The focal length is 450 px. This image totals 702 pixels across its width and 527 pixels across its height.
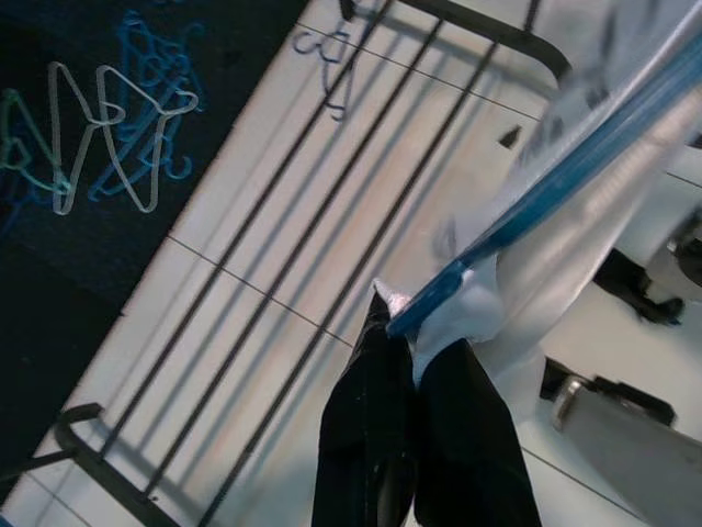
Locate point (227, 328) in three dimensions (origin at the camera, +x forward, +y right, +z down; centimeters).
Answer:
(86.4, -24.8, 13.1)

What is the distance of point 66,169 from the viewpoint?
0.977 meters

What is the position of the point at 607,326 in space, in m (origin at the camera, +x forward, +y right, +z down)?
(0.779, 0.448, 0.114)

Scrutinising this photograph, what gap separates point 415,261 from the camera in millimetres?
871

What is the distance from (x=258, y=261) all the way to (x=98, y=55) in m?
0.642

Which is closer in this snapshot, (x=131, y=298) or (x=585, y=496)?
(x=585, y=496)

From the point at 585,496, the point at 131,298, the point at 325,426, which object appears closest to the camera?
the point at 325,426

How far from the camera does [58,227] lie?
0.952m

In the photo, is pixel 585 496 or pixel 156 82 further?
pixel 156 82

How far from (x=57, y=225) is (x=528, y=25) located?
3.338 ft

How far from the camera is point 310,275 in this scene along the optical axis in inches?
34.34

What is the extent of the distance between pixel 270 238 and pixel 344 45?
1.487ft

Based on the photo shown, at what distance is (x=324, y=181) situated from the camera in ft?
2.964

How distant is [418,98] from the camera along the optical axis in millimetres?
921

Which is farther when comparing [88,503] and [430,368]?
[88,503]

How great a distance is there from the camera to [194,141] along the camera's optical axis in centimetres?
94.9

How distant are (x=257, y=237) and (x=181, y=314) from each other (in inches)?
8.50

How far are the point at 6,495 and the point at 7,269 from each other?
45.1 centimetres

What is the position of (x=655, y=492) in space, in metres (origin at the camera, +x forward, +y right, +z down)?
(0.338, 0.231, 0.177)

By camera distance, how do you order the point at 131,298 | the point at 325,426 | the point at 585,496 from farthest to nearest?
the point at 131,298 > the point at 585,496 > the point at 325,426

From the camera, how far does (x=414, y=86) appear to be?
92.7cm

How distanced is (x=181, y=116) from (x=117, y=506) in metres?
0.790

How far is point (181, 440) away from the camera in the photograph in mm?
738
